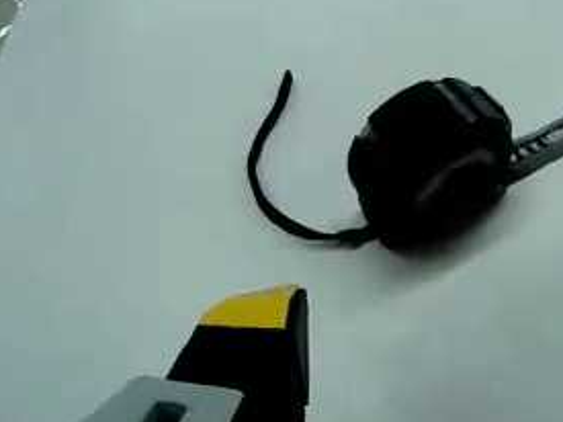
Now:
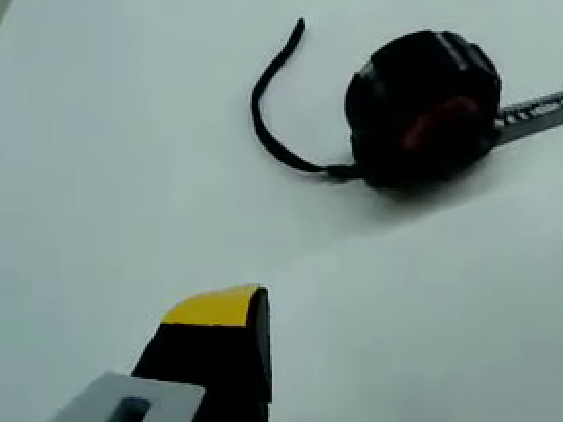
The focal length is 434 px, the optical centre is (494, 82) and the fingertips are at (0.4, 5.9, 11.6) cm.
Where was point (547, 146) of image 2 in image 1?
out of view
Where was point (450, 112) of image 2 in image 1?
[464, 169]
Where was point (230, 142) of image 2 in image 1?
[229, 213]
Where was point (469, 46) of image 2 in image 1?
[473, 90]
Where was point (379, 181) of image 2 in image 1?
[395, 243]
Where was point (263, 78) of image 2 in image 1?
[256, 143]
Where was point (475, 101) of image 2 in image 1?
[488, 150]
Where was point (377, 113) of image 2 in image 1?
[385, 176]
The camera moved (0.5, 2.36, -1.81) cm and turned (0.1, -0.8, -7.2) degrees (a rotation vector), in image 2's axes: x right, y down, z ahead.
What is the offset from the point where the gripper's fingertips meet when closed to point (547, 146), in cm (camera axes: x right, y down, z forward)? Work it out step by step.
In image 1: out of view, so can't triangulate
Depth by eye ~ 30.3 cm
Right of the camera = (x - centre x) * depth / focal length = (547 - 494) * 30.3 / 434 = 3.7 cm
Down from the camera = (y - centre y) * depth / focal length = (146 - 82) * 30.3 / 434 = 4.5 cm
From the fingertips = (right, down, depth) - fingertips = (3.7, 4.5, 30.3) - (0.4, 5.9, 11.6) = (3.3, -1.4, 18.7) cm
Between the fingers? no
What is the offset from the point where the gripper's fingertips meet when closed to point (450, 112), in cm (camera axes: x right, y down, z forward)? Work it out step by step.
In image 1: (464, 169)
Lens distortion: small
With the camera's turn undone = (464, 169) rotated by (-0.1, 0.8, 7.2) degrees = (459, 166)
Disparity in y = 166 - 112 = 54 px
Pixels from centre = 166 - 82 = 84 px
Depth = (focal length * move down - pixels from centre * move ahead) / disparity = (434 * 2.36 - 84 * (-1.81)) / 54 = (1024.24 - (-152.04)) / 54 = 1176.28 / 54 = 21.8 cm
Right of the camera = (x - centre x) * depth / focal length = (450 - 494) * 21.8 / 434 = -2.2 cm
Down from the camera = (y - centre y) * depth / focal length = (112 - 82) * 21.8 / 434 = 1.5 cm
From the fingertips = (right, down, depth) - fingertips = (-2.2, 1.5, 21.8) - (0.4, 5.9, 11.6) = (-2.6, -4.4, 10.2) cm
Between the fingers? no
